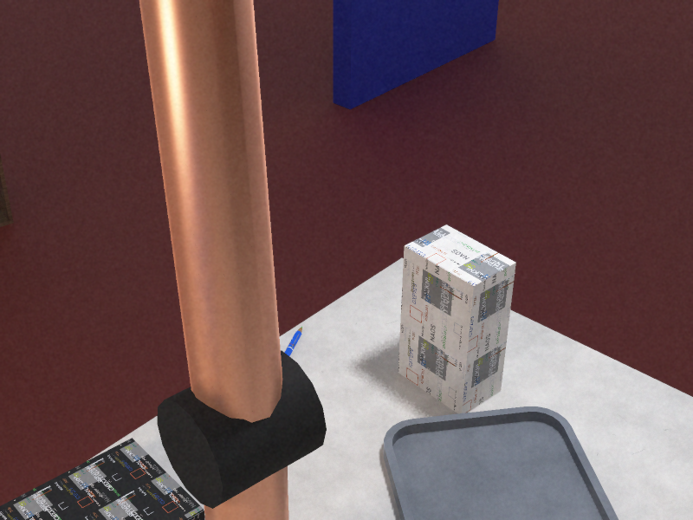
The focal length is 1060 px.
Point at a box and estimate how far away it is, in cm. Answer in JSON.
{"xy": [455, 317], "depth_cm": 100.5}
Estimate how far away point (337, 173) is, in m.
3.009
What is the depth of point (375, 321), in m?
1.185
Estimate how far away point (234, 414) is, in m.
0.709
